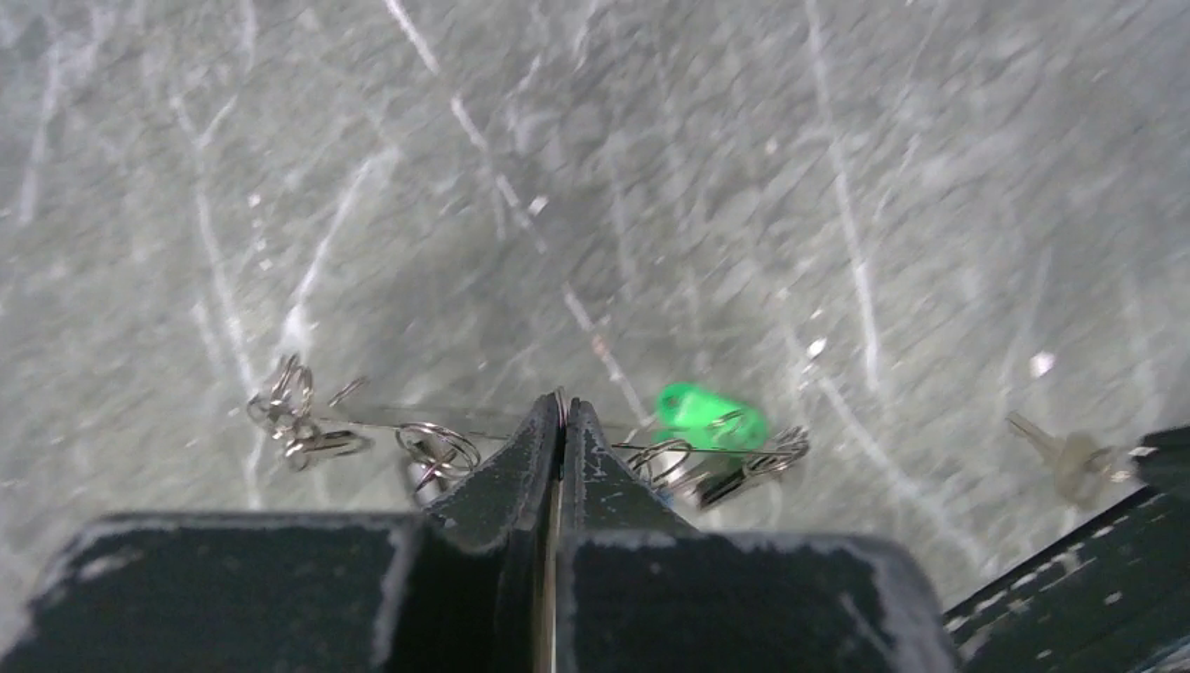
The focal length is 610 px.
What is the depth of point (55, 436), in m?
0.27
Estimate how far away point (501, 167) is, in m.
0.28
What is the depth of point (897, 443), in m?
0.27
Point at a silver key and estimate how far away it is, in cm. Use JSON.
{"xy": [1077, 456], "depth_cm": 27.6}
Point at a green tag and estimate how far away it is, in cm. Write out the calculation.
Location: (707, 419)
Edges: (657, 409), (766, 430)
Apparent span = sqrt((766 - 657)^2 + (430 - 409)^2) = 111 px
True span: about 5.0 cm
Depth = focal length * true span / apparent span = 610 * 5.0 / 111 = 27.5 cm
